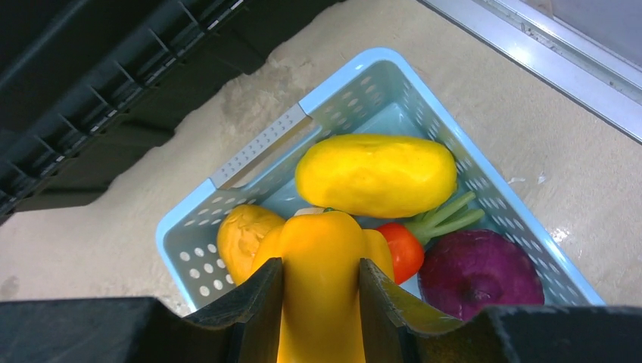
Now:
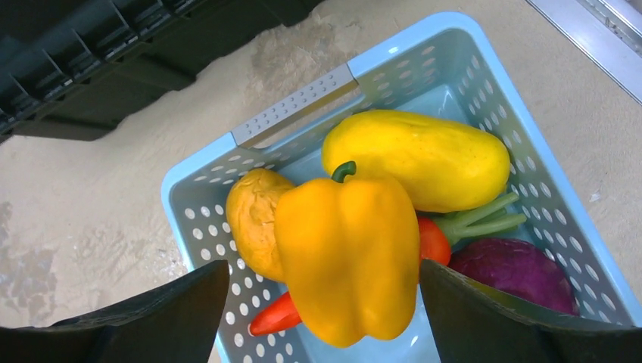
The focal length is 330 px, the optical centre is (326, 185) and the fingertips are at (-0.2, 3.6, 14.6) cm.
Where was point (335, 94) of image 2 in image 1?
[293, 131]
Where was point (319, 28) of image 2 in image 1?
[276, 71]
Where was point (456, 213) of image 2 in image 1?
[423, 216]
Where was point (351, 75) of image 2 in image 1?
[304, 112]
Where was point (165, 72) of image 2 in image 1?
[145, 132]
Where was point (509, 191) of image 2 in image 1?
[467, 188]
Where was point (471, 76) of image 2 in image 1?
[408, 95]
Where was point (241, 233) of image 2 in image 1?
[235, 266]
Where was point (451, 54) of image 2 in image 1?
[388, 79]
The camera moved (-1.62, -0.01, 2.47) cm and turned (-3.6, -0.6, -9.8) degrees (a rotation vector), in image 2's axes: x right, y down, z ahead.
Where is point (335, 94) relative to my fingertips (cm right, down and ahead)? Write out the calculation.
In image 1: (293, 131)
Lens distortion: small
Corrected for the turn = (293, 131) rotated by (3.6, 0.6, 9.8) degrees = (308, 105)
Shift in x = 308 − 335 = -27 px
Pixels from centre = 308 − 326 = -18 px
Depth = (focal length × move right − pixels from centre × move ahead) ÷ shift = (330 × (-1.62) − (-18) × 2.47) ÷ (-27) = (-534.6 − (-44.46)) ÷ (-27) = -490.14 ÷ (-27) = 18.2 cm
Right of the camera = (x − centre x) × depth ÷ focal length = (335 − 326) × 18.2 ÷ 330 = 0.5 cm
Down from the camera = (y − centre y) × depth ÷ focal length = (94 − 185) × 18.2 ÷ 330 = -5.0 cm
From the fingertips = (right, down, depth) − fingertips = (0.5, -5.0, 18.2) − (-0.2, 3.6, 14.6) = (0.7, -8.6, 3.6) cm
Between the fingers? no
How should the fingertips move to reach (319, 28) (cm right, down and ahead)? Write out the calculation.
In image 1: (276, 71)
Lens distortion: small
Corrected for the turn = (276, 71) rotated by (3.6, 0.6, 9.8) degrees = (301, 41)
Shift in x = 301 − 319 = -18 px
Pixels from centre = 301 − 326 = -25 px
Depth = (focal length × move right − pixels from centre × move ahead) ÷ shift = (330 × (-1.62) − (-25) × 2.47) ÷ (-18) = (-534.6 − (-61.75)) ÷ (-18) = -472.85 ÷ (-18) = 26.3 cm
Right of the camera ≈ -0.6 cm
Down from the camera ≈ -12.7 cm
From the fingertips = (right, down, depth) − fingertips = (-0.6, -12.7, 26.3) − (-0.2, 3.6, 14.6) = (-0.4, -16.3, 11.7) cm
Between the fingers? no
